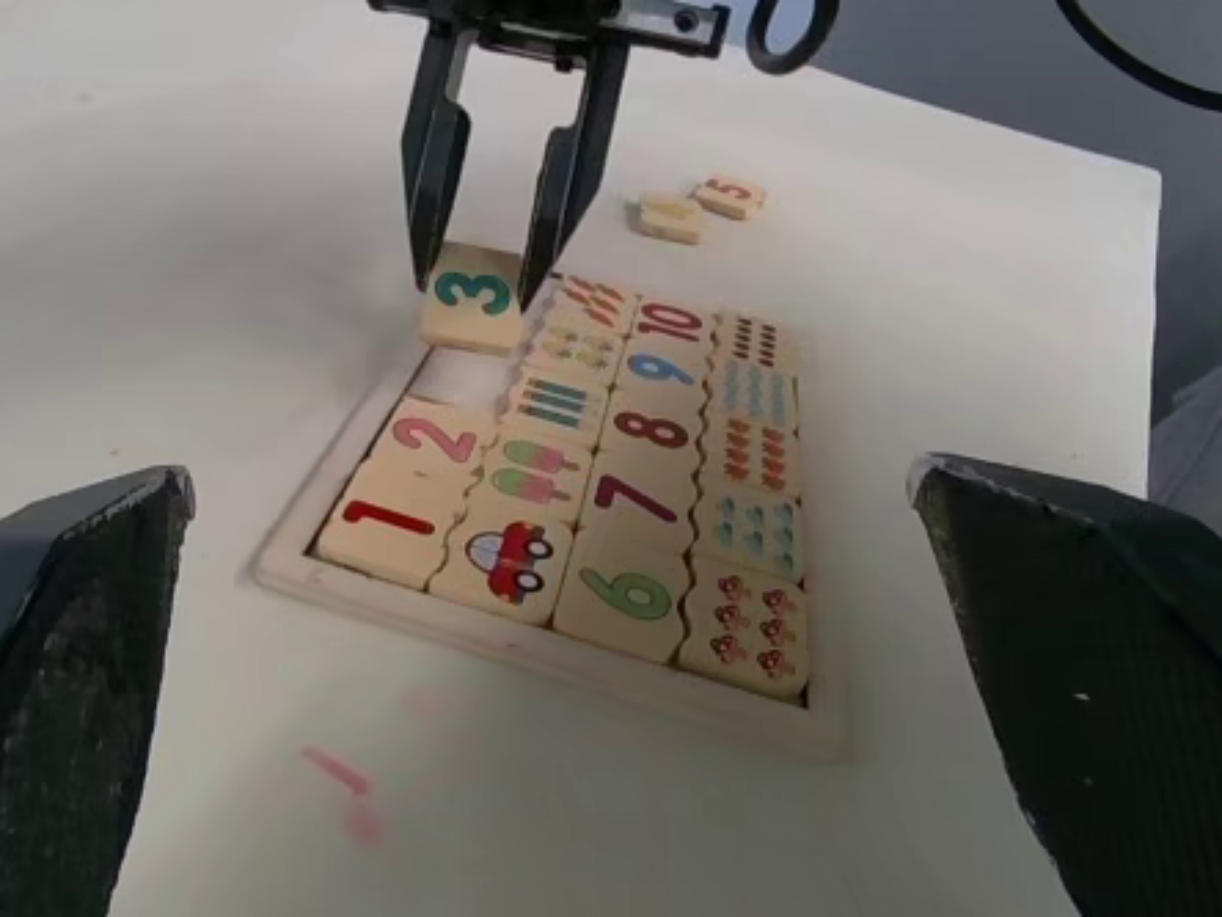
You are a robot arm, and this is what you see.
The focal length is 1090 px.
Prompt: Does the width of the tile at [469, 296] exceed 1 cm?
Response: Yep

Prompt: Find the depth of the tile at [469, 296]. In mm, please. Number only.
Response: 322

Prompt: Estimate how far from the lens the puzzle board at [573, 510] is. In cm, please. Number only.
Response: 26.6

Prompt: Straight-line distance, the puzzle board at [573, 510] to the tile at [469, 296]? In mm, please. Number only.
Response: 83

